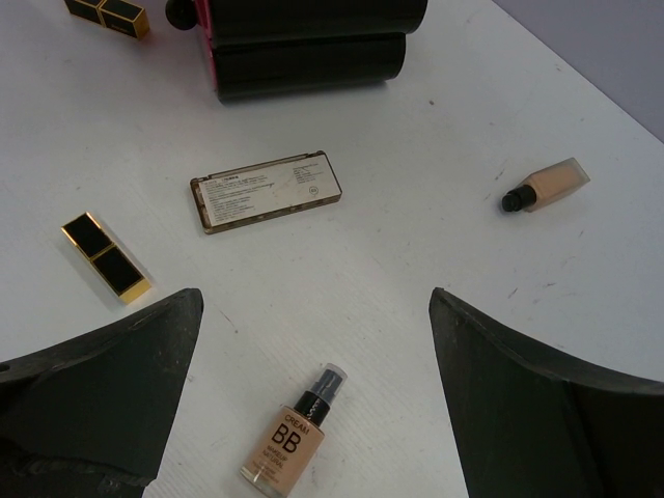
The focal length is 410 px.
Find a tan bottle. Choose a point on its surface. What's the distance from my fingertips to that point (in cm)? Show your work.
Where the fingertips would meet: at (315, 300), depth ≈ 14.9 cm
Tan bottle: at (545, 185), depth ≈ 40.3 cm
Ahead = object depth - fingertip depth = 40.3 - 14.9 = 25.4 cm
Right of the fingertips ≈ 21.9 cm
Down from the fingertips ≈ -8.6 cm
Straight-line distance = sqrt(ahead^2 + right^2 + down^2) = sqrt(25.4^2 + 21.9^2 + (-8.6)^2) = 34.6 cm
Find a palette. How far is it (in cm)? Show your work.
Location: (266, 191)
Edge pixels: (197, 208), (335, 173)
Size in pixels = sqrt((335 - 197)^2 + (208 - 173)^2) = 142 px
Physical size ≈ 12.9 cm
Distance = focal length * physical size / size in pixels = 410 * 12.9 / 142 = 37.2 cm
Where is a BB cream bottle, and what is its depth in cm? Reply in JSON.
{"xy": [285, 441], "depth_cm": 26.9}
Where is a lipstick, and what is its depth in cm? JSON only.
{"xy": [104, 256], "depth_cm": 30.5}
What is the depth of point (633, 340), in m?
0.39
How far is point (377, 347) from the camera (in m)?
0.34
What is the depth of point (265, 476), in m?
0.26
